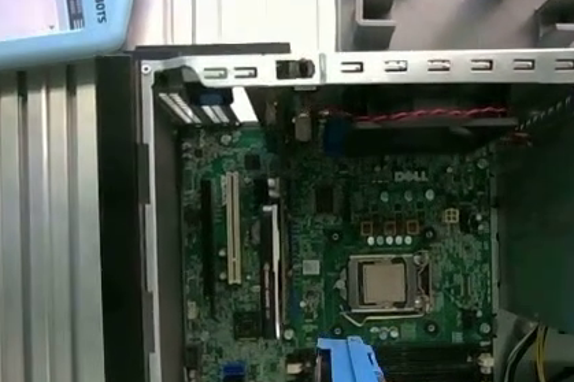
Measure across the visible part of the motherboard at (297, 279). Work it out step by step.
True span: about 24.5 cm
Edge pixels: (182, 279), (492, 279)
Span in the image = 492 - 182 = 310 px
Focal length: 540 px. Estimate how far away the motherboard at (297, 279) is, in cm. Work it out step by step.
Distance = focal length * true span / span in the image = 540 * 24.5 / 310 = 42.7 cm
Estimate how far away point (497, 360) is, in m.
0.44
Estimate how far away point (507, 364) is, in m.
0.43
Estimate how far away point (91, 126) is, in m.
0.44
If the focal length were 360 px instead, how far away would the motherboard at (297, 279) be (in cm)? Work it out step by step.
Distance = focal length * true span / span in the image = 360 * 24.5 / 310 = 28.5 cm
